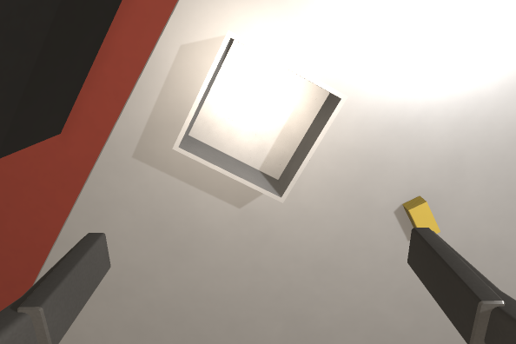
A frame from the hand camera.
1. Is 800mm more than the distance from the fingertips to the block?
Yep.
2. how to center the jaws on the point at (230, 87)? left or right, up or down, how much
Left 32mm, up 29mm.
3. Where's the point at (232, 175) relative to the claw, left or right?
Left.
4. How much does the wrist need to advance for the fingertips to be even with the bin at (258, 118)?
308mm.
5. Fingertips to the point at (111, 184): how far?
387mm.
6. Q: lateral offset of the bin from the end effector's fingertips.
Right 4mm.
7. distance camera the point at (232, 175)
377mm.
